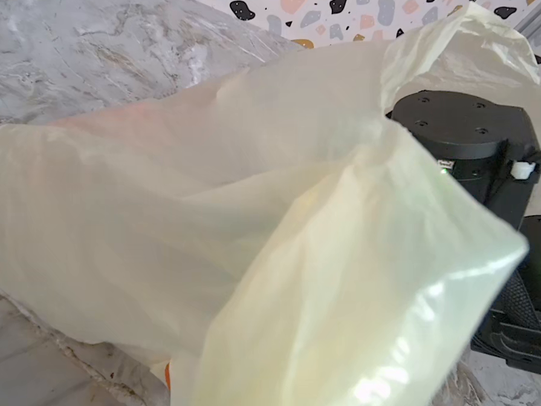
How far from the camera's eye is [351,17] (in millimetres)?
750

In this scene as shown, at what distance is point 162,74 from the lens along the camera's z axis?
47.5cm

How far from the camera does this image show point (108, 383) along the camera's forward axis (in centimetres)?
27.5

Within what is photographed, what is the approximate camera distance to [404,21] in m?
0.786

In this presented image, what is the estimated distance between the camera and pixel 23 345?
0.260 m

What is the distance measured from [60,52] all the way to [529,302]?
441 millimetres

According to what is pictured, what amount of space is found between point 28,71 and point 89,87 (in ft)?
0.177

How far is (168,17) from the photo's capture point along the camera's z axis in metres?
0.545

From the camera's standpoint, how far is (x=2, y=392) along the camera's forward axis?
24.1 centimetres

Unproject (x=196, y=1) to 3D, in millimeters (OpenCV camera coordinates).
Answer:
(-115, -287, 611)

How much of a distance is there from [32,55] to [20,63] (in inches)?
0.68

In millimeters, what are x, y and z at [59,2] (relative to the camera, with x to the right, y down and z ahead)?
(-239, -212, 444)

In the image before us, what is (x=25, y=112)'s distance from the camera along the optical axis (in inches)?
13.66

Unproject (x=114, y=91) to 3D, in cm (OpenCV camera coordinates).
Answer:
(-16.5, -11.0, 41.8)

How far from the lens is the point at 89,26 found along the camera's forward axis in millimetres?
449

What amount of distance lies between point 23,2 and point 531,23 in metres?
0.908
